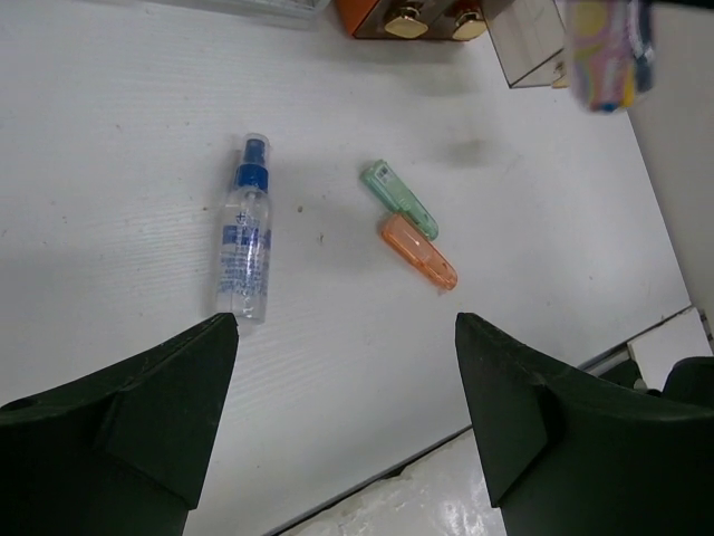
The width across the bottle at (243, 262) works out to 32 millimeters.
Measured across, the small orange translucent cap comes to 25 millimeters.
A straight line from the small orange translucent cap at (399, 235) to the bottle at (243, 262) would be 140 millimeters long.
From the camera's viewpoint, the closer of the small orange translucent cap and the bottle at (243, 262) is the bottle.
